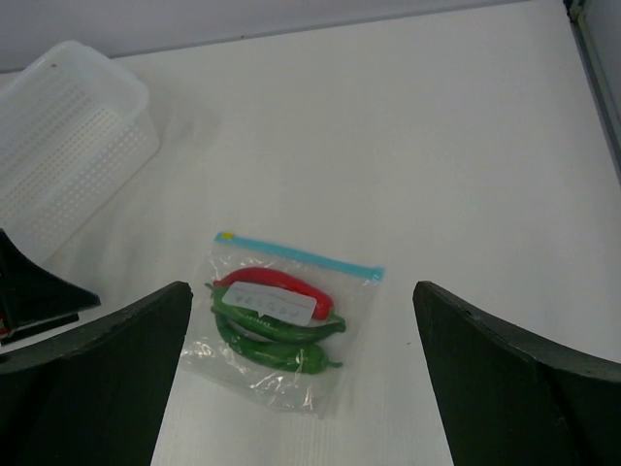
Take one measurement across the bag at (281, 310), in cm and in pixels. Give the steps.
Physical size ≈ 18.4 cm
Endpoints: (260, 402), (295, 249)
Size in the image = √((295 - 260)² + (402 - 249)²) = 157 px
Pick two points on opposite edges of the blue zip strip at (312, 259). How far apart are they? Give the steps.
Physical size ≈ 23.2 cm
Endpoints: (215, 237), (382, 275)
Size in the image = √((382 - 215)² + (275 - 237)²) = 171 px
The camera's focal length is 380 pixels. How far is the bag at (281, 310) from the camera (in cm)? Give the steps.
Distance from the camera = focal length × physical size / size in the image = 380 × 18.4 / 157 = 44.5 cm
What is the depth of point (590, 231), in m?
0.427
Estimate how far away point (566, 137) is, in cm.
48.2
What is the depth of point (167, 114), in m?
0.651
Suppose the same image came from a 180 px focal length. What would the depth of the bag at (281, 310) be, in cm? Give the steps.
Distance from the camera = focal length × physical size / size in the image = 180 × 18.4 / 157 = 21.1 cm
